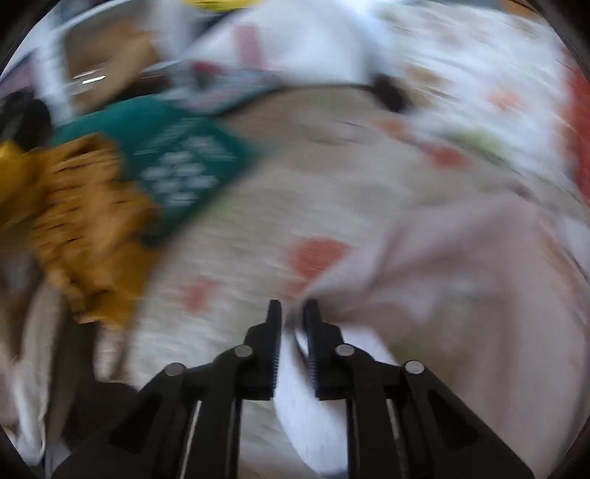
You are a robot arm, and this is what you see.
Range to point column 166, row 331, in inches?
6.5 in

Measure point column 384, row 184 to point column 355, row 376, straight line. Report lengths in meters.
0.239 m

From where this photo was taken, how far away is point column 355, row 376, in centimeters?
6.2 cm

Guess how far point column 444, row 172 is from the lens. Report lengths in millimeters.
255 mm

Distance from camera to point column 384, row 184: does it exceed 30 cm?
no

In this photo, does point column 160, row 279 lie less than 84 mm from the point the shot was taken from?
no

